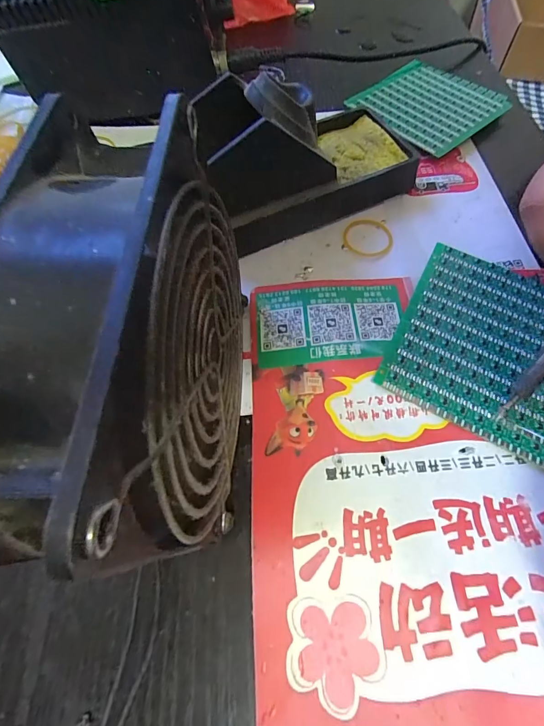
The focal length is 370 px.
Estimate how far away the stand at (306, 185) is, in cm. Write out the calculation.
Edge pixels: (231, 227), (417, 153)
True size ~ 12.2 cm
Size in the image = sqrt((417 - 231)**2 + (227 - 153)**2) = 200 px
Distance = focal length * true size / size in the image = 370 * 12.2 / 200 = 22.6 cm
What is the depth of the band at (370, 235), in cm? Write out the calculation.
Edge pixels: (342, 238), (393, 238)
True size ~ 3.3 cm
Size in the image = 393 - 342 = 51 px
Distance = focal length * true size / size in the image = 370 * 3.3 / 51 = 23.9 cm
